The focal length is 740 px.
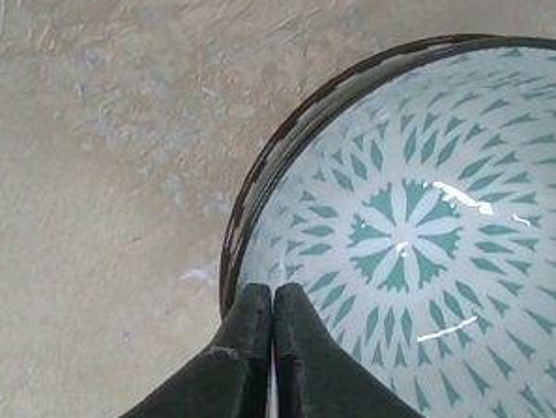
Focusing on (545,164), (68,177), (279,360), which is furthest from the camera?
(68,177)

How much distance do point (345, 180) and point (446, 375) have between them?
61 millimetres

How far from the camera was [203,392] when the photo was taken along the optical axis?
0.090m

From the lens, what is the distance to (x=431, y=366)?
0.206 m

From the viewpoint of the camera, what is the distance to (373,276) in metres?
0.211

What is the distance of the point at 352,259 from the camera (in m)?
0.209

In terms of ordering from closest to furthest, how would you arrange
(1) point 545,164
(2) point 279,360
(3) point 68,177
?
(2) point 279,360 < (1) point 545,164 < (3) point 68,177

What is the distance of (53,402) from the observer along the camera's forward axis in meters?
0.230

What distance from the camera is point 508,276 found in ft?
0.676

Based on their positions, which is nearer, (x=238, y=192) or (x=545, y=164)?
(x=545, y=164)

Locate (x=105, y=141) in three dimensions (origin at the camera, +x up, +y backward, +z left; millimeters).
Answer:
(19, -212, 50)

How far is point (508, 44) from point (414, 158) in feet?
0.201

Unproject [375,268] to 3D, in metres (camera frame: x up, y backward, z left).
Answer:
(-0.017, -0.211, -0.028)

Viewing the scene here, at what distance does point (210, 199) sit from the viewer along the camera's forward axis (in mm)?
222

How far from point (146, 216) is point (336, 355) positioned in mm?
126

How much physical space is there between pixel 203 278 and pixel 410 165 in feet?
0.239

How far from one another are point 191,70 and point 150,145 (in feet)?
0.081

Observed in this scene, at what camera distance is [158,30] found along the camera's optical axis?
0.207 m

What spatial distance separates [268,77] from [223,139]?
22 mm

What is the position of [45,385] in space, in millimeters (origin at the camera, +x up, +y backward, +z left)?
(-55, -228, 73)

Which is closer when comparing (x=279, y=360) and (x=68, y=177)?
(x=279, y=360)

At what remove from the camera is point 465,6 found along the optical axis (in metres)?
0.219

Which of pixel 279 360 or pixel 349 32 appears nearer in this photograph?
pixel 279 360
